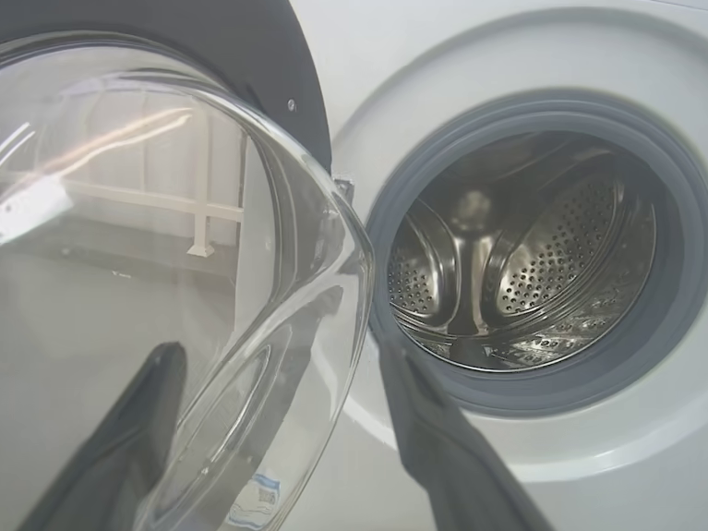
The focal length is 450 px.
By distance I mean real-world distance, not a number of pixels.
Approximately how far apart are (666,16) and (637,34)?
0.022 meters

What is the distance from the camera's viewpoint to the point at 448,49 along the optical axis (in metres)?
0.421

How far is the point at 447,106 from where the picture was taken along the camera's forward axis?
44.0 cm

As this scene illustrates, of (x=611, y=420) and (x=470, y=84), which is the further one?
(x=611, y=420)

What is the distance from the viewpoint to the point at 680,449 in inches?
20.08

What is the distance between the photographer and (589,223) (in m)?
0.794

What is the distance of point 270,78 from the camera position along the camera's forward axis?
28.8 centimetres

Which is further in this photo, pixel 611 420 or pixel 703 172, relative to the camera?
pixel 611 420

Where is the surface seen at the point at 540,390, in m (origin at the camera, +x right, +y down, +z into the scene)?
(0.208, 0.141, 0.529)

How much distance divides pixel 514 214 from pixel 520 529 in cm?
79.3

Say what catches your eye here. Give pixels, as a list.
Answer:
- door [27,317]

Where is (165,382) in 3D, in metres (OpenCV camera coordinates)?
(-0.037, 0.023, 0.086)

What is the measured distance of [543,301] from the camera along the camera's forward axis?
0.838 meters

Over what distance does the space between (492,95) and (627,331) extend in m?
0.285

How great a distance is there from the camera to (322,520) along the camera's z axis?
589 mm

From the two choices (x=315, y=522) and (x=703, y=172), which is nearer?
(x=703, y=172)

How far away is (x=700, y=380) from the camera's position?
0.502m

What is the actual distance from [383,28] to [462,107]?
3.92 inches
